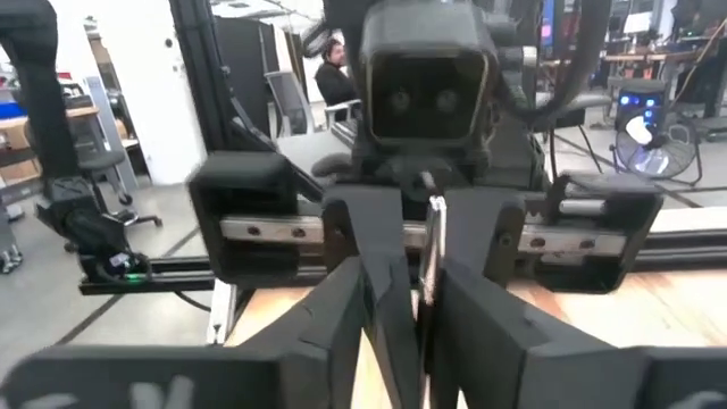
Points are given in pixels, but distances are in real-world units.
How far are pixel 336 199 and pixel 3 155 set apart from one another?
398.4 cm

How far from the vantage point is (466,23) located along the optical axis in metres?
0.134

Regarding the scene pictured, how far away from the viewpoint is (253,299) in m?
0.493

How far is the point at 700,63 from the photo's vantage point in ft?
11.186

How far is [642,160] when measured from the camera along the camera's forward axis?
9.007 ft

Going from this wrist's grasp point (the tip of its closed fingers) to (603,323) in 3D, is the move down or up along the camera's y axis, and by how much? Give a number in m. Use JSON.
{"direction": "down", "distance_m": 0.104}

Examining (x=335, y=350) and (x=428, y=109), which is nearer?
(x=335, y=350)

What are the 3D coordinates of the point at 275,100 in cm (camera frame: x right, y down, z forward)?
(-76.1, -89.7, 313.1)

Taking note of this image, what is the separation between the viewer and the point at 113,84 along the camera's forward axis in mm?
3633

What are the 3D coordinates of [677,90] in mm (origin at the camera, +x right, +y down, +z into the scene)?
(3012, -1118, 3527)

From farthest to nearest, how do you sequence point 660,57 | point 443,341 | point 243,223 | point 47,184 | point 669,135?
point 660,57 → point 669,135 → point 47,184 → point 243,223 → point 443,341

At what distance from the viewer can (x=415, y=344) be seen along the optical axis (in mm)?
104

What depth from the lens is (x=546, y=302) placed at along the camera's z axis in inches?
16.70

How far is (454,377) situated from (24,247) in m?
3.866

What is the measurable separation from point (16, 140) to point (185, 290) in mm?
3527

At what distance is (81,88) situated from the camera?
340.4 cm

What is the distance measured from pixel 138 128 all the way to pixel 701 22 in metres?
5.449

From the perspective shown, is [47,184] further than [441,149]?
Yes

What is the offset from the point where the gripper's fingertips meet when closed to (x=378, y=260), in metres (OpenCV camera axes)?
(-0.006, -0.001, 0.008)

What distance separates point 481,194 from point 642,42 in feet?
15.672

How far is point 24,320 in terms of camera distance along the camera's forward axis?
195.4 cm

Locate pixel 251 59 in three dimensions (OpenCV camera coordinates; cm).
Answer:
(-94.4, -121.8, 305.7)

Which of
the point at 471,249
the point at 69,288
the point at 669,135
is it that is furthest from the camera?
the point at 669,135

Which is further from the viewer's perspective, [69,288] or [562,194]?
[69,288]

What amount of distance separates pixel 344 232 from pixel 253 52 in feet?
11.018

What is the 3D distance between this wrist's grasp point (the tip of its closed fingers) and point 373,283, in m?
0.009

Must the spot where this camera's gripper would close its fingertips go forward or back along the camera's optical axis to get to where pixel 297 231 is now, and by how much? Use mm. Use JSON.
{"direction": "forward", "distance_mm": 46}
